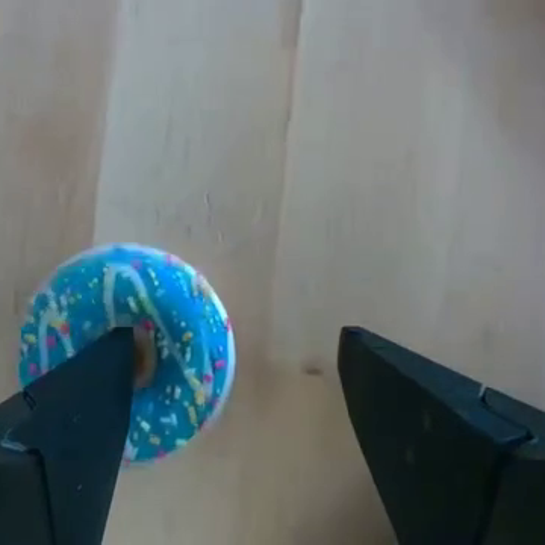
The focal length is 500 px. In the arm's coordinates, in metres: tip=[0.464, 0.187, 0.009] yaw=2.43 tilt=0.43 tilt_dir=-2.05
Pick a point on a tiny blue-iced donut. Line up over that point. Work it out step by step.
Tiny blue-iced donut: at (185, 361)
Where the gripper would land: (248, 348)
Gap right in the picture ≈ -0.014 m
Gap up in the picture ≈ -0.002 m
Picture right, in the arm's axes = (cos(yaw), sin(yaw)) = (cos(2.43), sin(2.43)) = (-0.757, 0.653)
Picture up, in the arm's axes = (-sin(yaw), cos(yaw)) = (-0.653, -0.757)
Move = gap right × picture right + gap up × picture up = -0.014 × (-0.757, 0.653) + (-0.002) × (-0.653, -0.757) = (0.012, -0.008) m
Target = tip + move = (0.464, 0.187) + (0.012, -0.008) = (0.476, 0.179) m
Length of the move = √(0.012² + (-0.008)²) = 0.014 m
Lined up before the move (within 0.02 m)? 0.014 < 0.02, so yes
